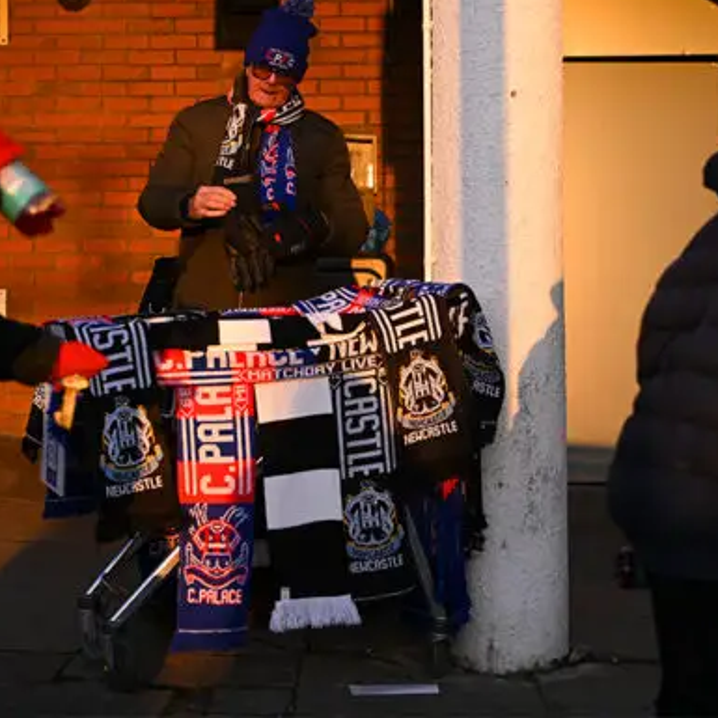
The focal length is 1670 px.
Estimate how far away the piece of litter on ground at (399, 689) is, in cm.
516.8
